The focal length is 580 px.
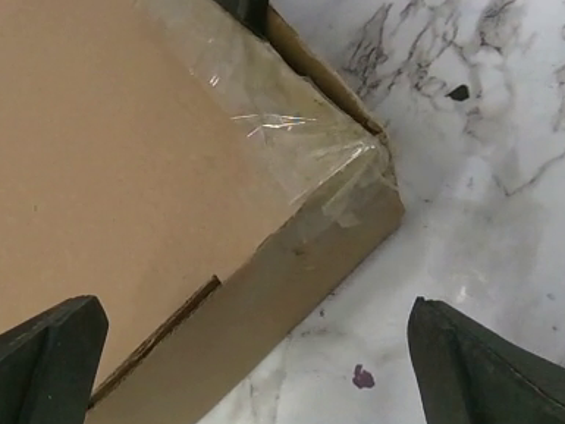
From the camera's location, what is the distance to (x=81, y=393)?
0.442 feet

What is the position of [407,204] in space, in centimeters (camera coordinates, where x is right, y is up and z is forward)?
(5.0, 0.3, 23.4)

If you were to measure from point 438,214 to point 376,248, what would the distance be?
2.8 cm

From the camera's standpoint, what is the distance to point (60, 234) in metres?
0.20

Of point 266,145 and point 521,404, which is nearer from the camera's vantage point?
point 521,404

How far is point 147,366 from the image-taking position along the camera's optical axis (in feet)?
0.59

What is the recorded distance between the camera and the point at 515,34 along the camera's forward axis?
245mm

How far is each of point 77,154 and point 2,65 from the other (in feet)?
0.24

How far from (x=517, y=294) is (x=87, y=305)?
0.15 m

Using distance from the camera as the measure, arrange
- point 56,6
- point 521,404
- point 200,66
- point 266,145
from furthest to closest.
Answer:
point 56,6
point 200,66
point 266,145
point 521,404

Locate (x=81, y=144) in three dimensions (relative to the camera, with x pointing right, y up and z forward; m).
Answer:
(-0.075, 0.025, 0.217)

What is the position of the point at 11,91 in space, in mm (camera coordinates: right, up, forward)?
(-115, 51, 244)

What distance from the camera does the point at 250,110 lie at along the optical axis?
19.4 cm

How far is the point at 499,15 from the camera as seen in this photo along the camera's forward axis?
25.1 cm

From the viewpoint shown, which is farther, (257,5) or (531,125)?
(531,125)

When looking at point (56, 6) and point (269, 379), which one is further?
point (56, 6)

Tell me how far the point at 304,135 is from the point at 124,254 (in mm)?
71

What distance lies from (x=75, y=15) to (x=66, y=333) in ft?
0.55

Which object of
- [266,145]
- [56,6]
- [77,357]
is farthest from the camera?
[56,6]

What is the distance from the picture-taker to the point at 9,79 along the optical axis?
0.25 meters

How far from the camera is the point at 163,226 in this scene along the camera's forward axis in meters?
0.19

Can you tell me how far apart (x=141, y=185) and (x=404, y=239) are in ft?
0.34

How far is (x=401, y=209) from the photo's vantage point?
221 millimetres
